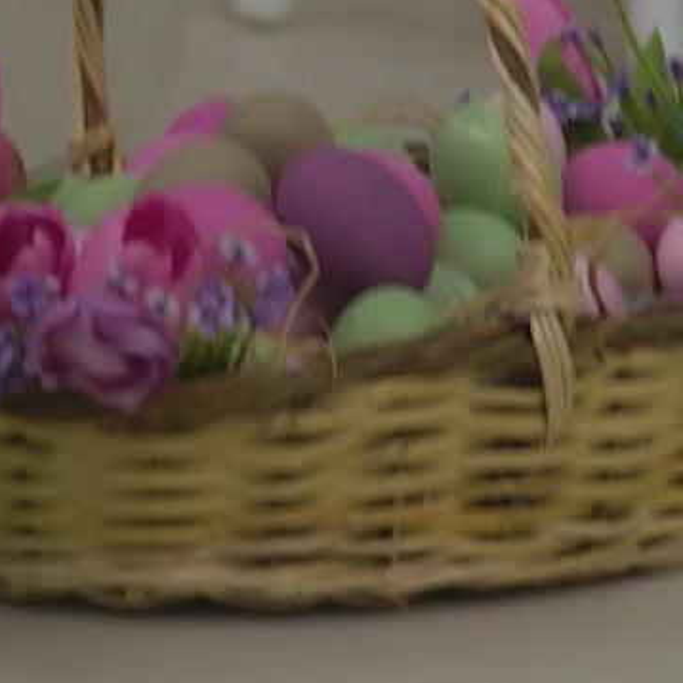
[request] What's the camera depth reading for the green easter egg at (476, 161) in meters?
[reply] About 1.84 meters from the camera.
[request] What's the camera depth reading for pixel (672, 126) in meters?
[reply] About 1.89 meters from the camera.
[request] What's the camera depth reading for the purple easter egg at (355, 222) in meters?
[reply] About 1.78 meters from the camera.
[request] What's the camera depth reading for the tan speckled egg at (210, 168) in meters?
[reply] About 1.80 meters from the camera.
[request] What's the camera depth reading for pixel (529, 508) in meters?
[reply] About 1.75 meters from the camera.
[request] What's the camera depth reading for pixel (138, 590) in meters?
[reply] About 1.73 meters from the camera.
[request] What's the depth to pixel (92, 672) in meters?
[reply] Close to 1.71 meters.
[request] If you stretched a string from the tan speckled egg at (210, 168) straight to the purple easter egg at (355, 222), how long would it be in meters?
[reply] 0.06 meters or so.
